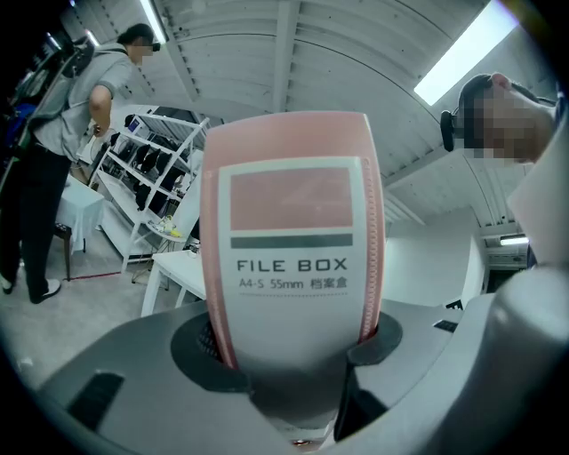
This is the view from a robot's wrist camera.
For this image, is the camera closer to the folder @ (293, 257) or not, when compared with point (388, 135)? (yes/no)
yes

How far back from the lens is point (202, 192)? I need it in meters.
0.061 meters

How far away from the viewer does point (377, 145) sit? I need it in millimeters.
1466 millimeters

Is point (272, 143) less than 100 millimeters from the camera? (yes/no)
yes

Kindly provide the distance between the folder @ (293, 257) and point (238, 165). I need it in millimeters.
49 millimeters

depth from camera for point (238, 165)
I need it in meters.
0.058 meters

